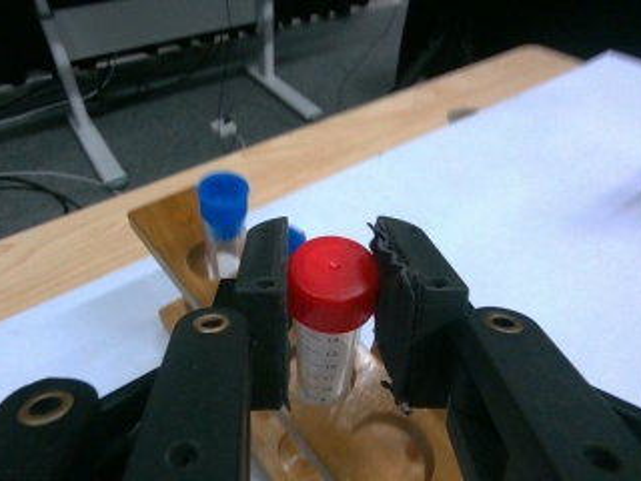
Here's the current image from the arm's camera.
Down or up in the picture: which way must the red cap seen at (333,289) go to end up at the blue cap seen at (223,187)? up
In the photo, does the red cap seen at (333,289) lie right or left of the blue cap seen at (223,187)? right
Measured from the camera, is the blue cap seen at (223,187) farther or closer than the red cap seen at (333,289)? farther
